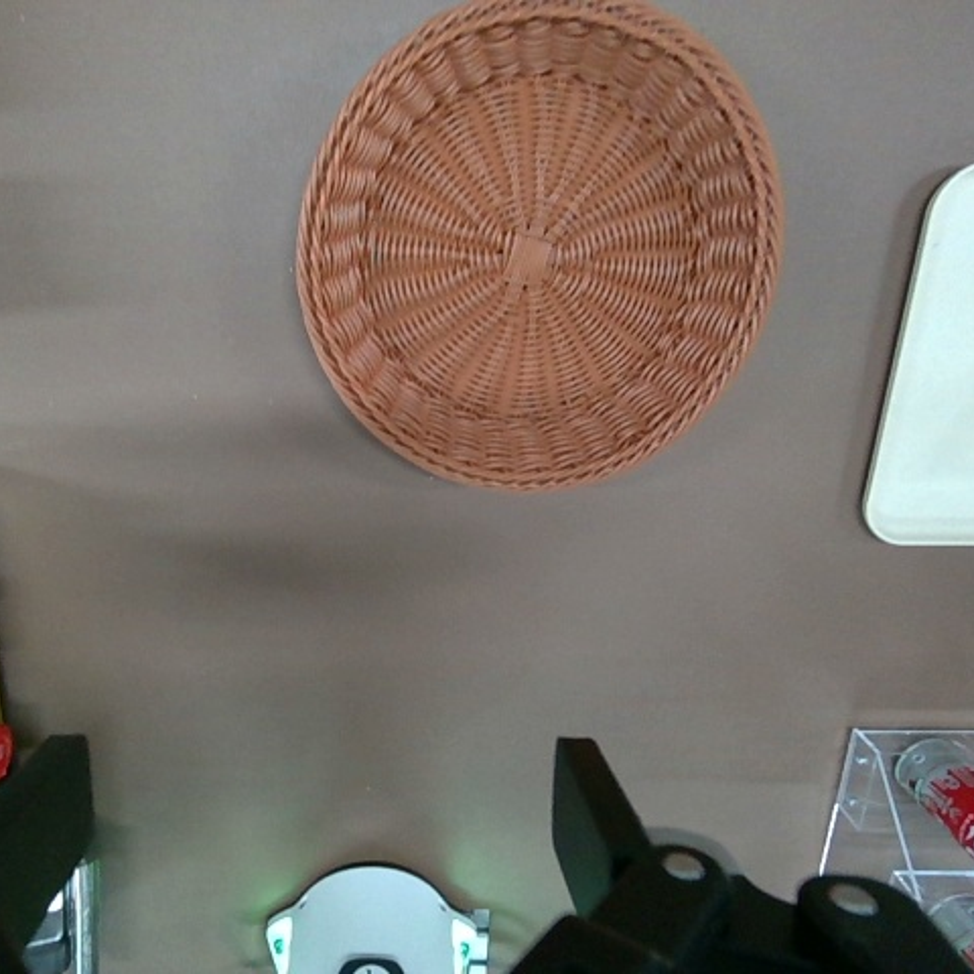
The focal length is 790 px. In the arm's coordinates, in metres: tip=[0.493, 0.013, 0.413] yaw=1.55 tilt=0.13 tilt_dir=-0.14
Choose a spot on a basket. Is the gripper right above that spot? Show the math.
Basket: at (540, 214)
Spot straight below the gripper: (372, 414)
Gap right in the picture ≈ 0.110 m
Gap up in the picture ≈ 0.124 m
Picture right, in the arm's axes = (cos(yaw), sin(yaw)) = (cos(1.55), sin(1.55)) = (0.021, 1.000)
Picture up, in the arm's axes = (-sin(yaw), cos(yaw)) = (-1.000, 0.021)
Move = gap right × picture right + gap up × picture up = 0.110 × (0.021, 1.000) + 0.124 × (-1.000, 0.021) = (-0.122, 0.113) m
New position = tip + move = (0.493, 0.013) + (-0.122, 0.113) = (0.371, 0.126) m
Length of the move = √((-0.122)² + 0.113²) = 0.166 m
Lined up (within 0.02 m)? 0.166 ≥ 0.02, so no
